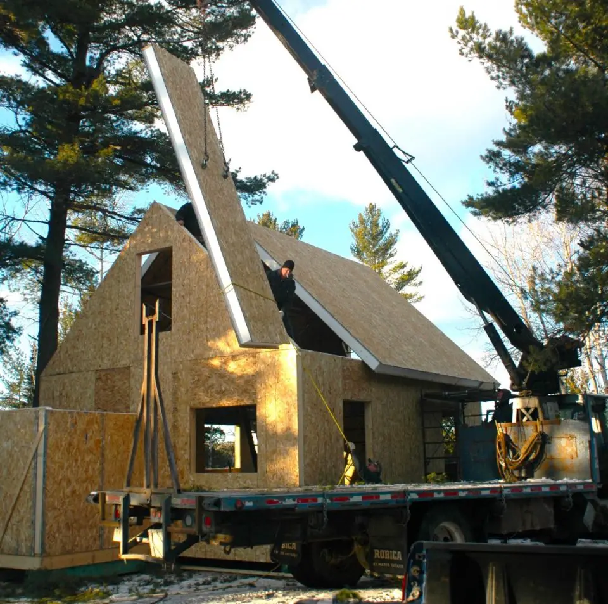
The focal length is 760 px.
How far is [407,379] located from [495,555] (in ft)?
35.8

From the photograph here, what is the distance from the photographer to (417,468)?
15.4 meters

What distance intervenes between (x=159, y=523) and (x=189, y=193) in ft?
15.6

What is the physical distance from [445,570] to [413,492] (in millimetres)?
3416

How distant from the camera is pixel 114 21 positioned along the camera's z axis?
18.0m

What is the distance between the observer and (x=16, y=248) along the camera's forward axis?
17.1 m

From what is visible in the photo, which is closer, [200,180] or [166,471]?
[200,180]

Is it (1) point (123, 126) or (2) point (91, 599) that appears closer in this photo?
(2) point (91, 599)

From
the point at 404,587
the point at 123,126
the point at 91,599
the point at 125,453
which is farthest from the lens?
the point at 123,126

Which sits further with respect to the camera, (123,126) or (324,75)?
(123,126)

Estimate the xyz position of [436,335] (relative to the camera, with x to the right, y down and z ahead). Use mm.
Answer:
(3433, 873, 19734)

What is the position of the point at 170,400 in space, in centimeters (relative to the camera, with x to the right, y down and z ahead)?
(-244, 179, 1383)

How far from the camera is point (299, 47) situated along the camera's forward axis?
13.1 meters

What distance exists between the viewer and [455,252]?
13586mm

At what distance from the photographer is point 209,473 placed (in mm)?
13602

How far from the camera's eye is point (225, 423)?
68.2 ft

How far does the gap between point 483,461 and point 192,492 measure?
7047 millimetres

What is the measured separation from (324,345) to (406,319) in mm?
2266

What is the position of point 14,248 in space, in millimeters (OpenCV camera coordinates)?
(-6520, -1197, 17078)

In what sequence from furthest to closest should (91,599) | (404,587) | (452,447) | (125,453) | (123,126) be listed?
(452,447) → (123,126) → (125,453) → (91,599) → (404,587)

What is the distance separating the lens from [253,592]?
10.1 metres

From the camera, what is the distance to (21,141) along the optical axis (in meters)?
17.2

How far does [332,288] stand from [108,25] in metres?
8.23
